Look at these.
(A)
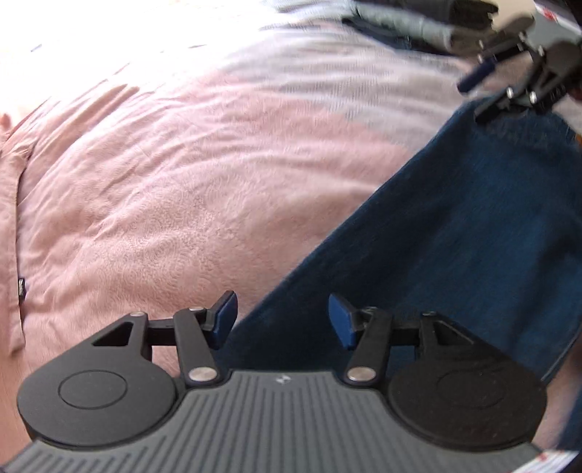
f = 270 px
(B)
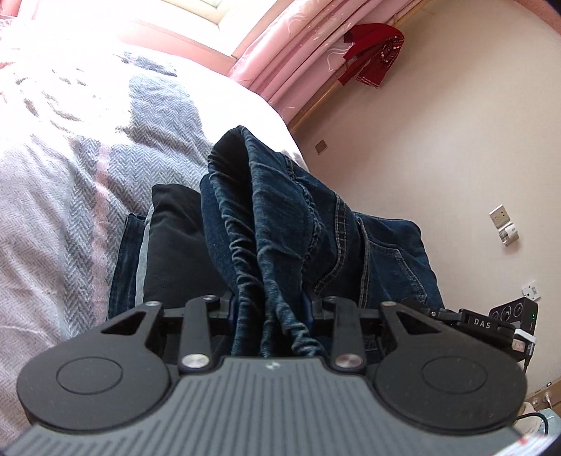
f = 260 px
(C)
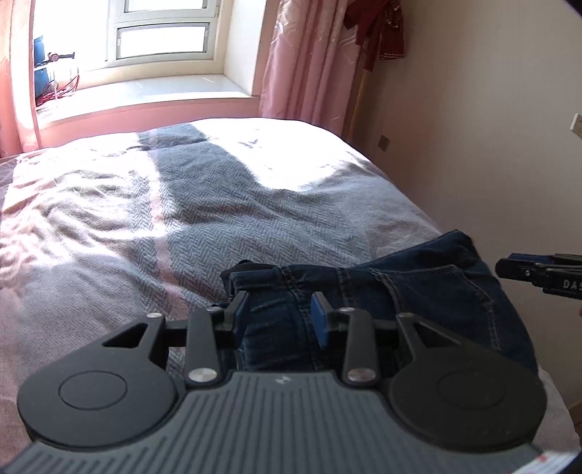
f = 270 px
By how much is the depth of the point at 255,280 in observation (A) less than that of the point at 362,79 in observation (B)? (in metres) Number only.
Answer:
1.171
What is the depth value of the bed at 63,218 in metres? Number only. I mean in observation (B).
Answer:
0.263
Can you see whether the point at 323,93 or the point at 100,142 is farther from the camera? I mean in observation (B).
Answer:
point at 323,93
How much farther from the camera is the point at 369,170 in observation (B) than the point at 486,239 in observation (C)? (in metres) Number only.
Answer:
0.379
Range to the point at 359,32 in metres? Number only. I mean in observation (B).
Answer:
1.117
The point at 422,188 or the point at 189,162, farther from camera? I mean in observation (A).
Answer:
point at 189,162
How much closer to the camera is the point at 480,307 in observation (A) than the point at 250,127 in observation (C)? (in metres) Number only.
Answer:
0.577
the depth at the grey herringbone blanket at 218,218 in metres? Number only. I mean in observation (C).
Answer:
0.449
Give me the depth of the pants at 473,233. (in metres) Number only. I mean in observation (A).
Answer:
0.181
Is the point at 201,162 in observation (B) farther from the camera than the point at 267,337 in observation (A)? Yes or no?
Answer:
Yes
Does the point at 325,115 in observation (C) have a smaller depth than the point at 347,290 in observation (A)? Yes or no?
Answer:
No
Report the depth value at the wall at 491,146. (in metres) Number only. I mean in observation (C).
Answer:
0.952
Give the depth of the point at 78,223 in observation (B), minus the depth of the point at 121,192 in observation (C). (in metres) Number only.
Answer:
-0.184
